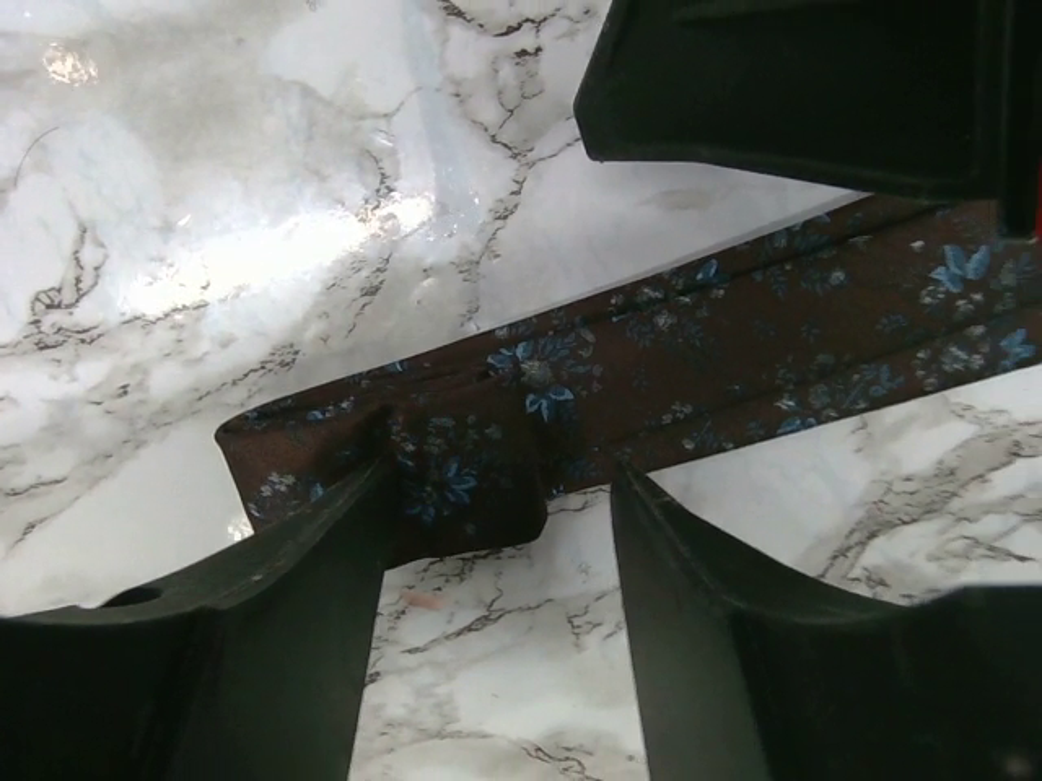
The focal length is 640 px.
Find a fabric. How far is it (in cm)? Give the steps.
Position in the image: (881, 301)
Edges: (611, 291), (670, 464)
Apparent span = sqrt((670 - 611)**2 + (464 - 291)**2) = 183 px
Actual span ~ 5.1 cm
Distance = focal length * actual span / apparent span = 640 * 5.1 / 183 = 17.8 cm
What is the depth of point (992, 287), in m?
0.166
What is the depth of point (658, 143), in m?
0.114
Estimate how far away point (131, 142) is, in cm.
16.0
